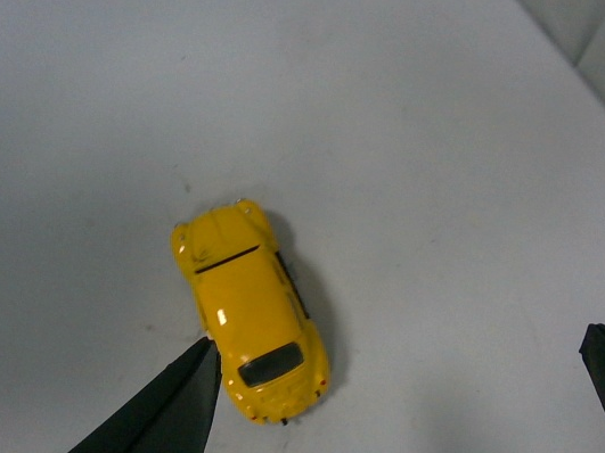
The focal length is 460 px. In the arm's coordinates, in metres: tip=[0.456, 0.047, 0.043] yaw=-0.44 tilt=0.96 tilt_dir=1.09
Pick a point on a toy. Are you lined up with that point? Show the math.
Toy: at (252, 313)
Spot straight below the gripper: (346, 396)
Error right in the image ~ -0.041 m
Error up in the image ~ 0.027 m
Image right, in the arm's axes = (cos(yaw), sin(yaw)) = (cos(-0.44), sin(-0.44)) = (0.905, -0.426)
Image up, in the arm's axes = (-sin(yaw), cos(yaw)) = (0.426, 0.905)
Move = error right * image right + error up * image up = -0.041 * (0.905, -0.426) + 0.027 * (0.426, 0.905) = (-0.026, 0.042) m
Target = tip + move = (0.456, 0.047) + (-0.026, 0.042) = (0.430, 0.089) m
Length of the move = sqrt((-0.026)**2 + 0.042**2) = 0.049 m
Lined up (within 0.02 m)? 0.049 >= 0.02, so no
